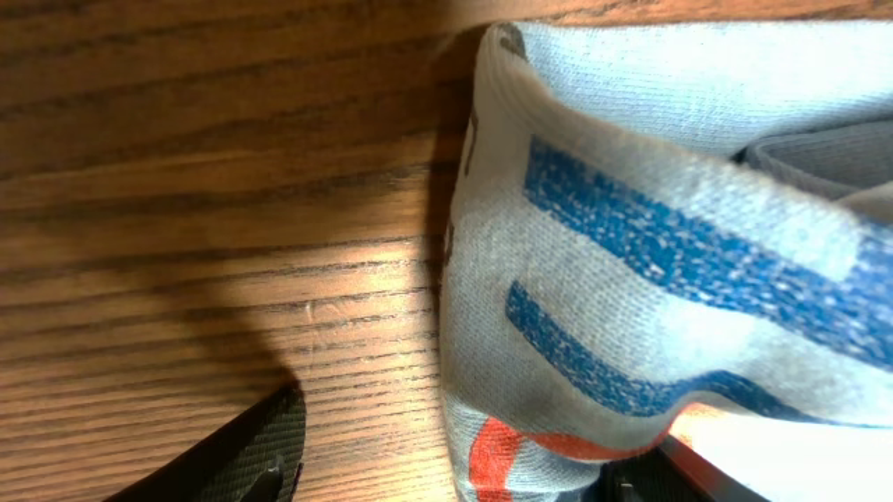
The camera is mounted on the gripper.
How much space is there between your fingertips and the cloth @ (x=667, y=272) (centimeters)? Just the number. 6.2
